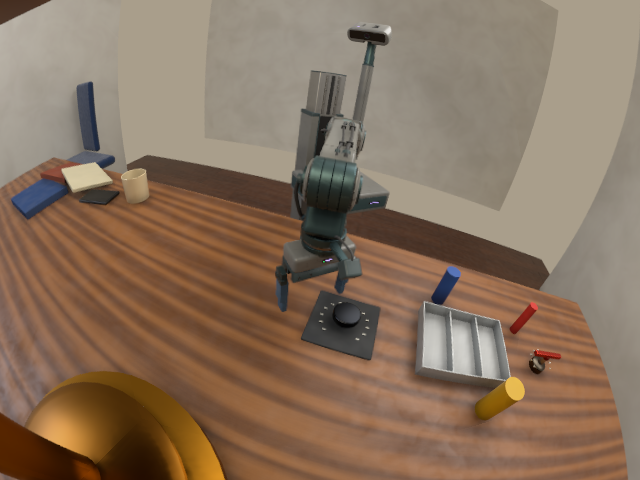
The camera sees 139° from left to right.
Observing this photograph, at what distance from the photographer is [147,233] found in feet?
1.993

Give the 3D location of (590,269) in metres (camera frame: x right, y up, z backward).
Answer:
(1.987, -0.217, -1.199)

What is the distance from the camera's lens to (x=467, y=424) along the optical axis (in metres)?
0.322

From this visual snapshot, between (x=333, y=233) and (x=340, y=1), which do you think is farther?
(x=340, y=1)

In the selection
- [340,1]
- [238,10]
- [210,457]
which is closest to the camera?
[210,457]

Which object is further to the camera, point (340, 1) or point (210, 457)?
point (340, 1)

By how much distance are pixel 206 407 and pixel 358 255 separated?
48.5 centimetres

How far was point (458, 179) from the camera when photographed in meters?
3.063

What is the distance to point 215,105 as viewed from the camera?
3.429 m

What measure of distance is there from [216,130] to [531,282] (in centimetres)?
451.4

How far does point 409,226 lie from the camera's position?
7.612 feet

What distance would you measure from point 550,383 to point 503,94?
3.278 m

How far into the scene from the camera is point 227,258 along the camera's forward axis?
58.3cm

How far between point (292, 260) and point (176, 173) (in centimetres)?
284.0

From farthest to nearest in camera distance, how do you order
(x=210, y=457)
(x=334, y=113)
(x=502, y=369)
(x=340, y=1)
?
(x=340, y=1), (x=334, y=113), (x=502, y=369), (x=210, y=457)

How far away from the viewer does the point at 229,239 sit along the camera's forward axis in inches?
25.20

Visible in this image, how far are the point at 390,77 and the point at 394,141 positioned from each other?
81.6 cm

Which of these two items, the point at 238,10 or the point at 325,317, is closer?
the point at 325,317

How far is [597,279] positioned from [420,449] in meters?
1.975

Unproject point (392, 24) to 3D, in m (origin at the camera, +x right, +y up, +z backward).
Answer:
(0.839, 2.494, -2.261)

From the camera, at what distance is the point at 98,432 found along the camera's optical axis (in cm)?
17.9

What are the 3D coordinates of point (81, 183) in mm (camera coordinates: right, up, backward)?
(-905, 214, -697)

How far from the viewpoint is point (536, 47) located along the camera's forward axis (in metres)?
1.773
